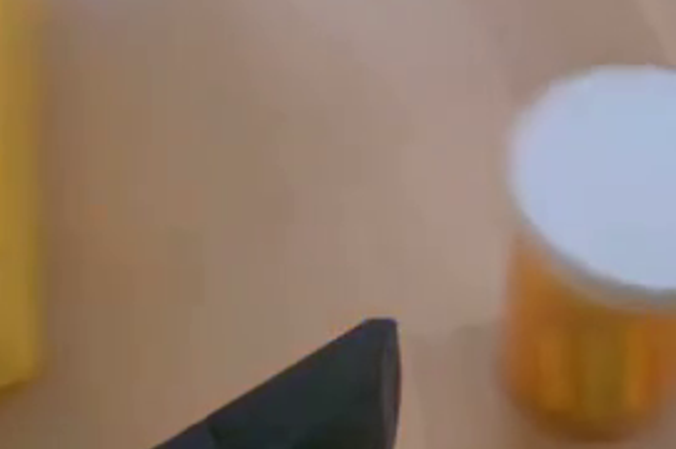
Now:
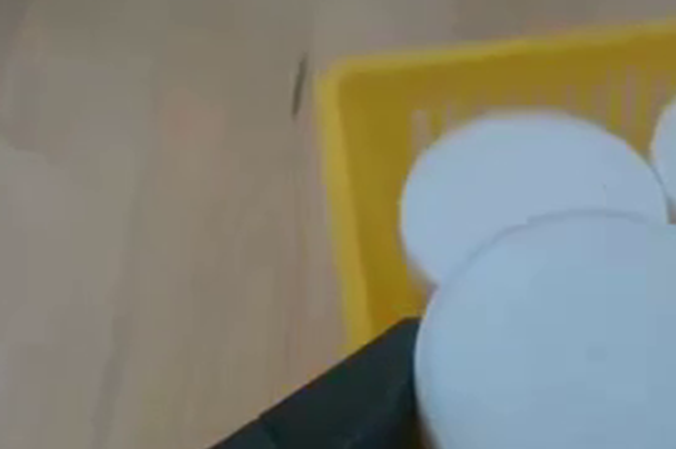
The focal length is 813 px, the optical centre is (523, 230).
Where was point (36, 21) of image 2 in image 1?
out of view
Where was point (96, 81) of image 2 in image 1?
out of view
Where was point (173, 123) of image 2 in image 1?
out of view
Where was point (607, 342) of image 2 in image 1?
out of view
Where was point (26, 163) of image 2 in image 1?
out of view
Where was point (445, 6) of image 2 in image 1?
out of view
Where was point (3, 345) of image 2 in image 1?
out of view
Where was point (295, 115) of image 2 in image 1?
out of view
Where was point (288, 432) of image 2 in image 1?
on the gripper
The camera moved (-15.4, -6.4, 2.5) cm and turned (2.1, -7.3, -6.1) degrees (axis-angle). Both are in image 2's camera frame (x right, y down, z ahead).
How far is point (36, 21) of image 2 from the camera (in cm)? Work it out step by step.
In image 1: out of view, so can't triangulate
Estimated depth ≈ 25.6 cm
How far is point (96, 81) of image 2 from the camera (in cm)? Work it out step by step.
In image 1: out of view, so can't triangulate
Estimated depth ≈ 24.1 cm
